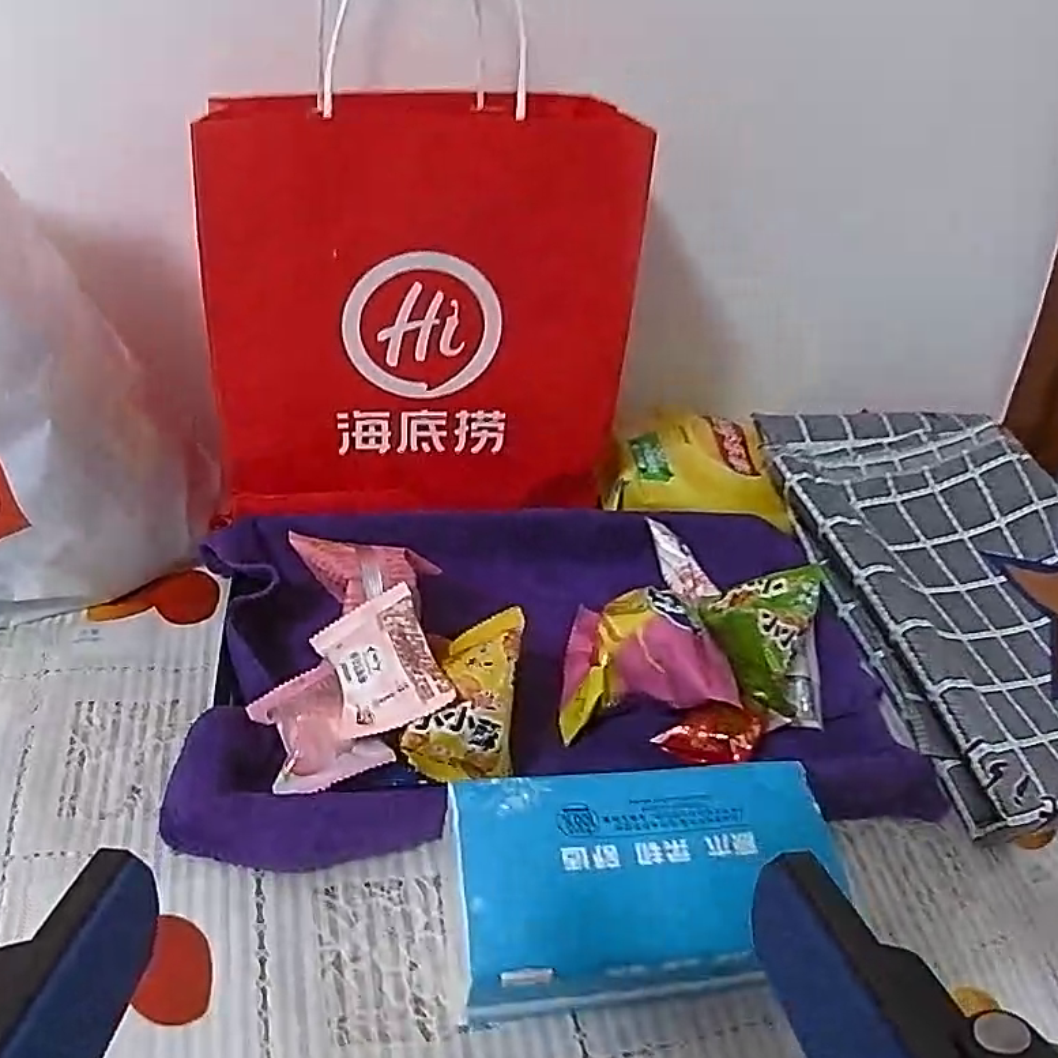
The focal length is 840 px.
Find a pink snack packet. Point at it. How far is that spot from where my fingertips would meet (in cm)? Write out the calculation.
Where the fingertips would meet: pixel (454, 853), depth ≈ 13.1 cm
Pink snack packet: pixel (383, 655), depth ≈ 37.4 cm
Forward = object depth − fingertip depth = 37.4 − 13.1 = 24.3 cm
Right of the fingertips ≈ -3.2 cm
Down from the fingertips ≈ -2.5 cm
Total distance = √(forward² + right² + down²) = √(24.3² + (-3.2)² + (-2.5)²) = 24.6 cm
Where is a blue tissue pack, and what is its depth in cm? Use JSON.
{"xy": [594, 889], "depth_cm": 29.1}
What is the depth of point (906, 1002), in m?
0.08
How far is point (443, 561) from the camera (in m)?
0.51
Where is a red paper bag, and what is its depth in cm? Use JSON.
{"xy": [420, 268], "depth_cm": 39.8}
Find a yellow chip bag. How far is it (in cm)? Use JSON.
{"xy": [692, 459], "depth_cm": 54.5}
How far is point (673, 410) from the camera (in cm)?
59.1
